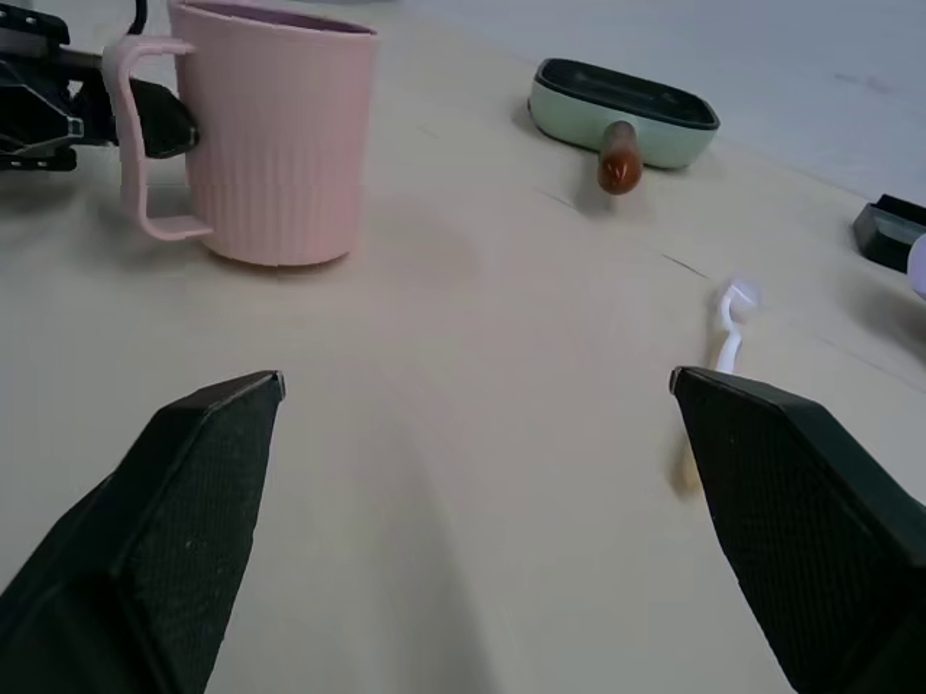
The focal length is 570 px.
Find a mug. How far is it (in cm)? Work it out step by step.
Position in the image: (275, 83)
Opposite edges: (116, 120), (365, 144)
Size in pixels = √((365 − 116)² + (144 − 120)²) = 250 px
Real size ≈ 9.3 cm
Distance from the camera = focal length × real size / size in pixels = 570 × 9.3 / 250 = 21.2 cm
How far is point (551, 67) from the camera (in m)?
0.563
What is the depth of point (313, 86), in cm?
20.9
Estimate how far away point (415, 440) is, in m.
0.196
